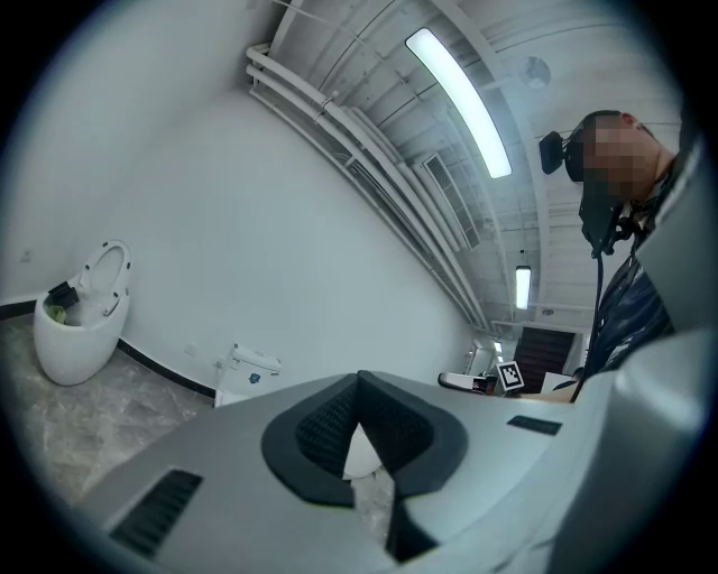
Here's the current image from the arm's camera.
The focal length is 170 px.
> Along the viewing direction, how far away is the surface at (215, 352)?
3.7 feet
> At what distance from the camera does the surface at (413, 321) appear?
9.0 feet
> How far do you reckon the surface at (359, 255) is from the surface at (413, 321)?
4.9 feet
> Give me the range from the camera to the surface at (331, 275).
6.0 feet
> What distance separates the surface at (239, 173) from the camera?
3.9 feet
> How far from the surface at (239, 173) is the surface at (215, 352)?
5.3 feet
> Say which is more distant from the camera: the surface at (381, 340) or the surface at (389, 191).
the surface at (381, 340)
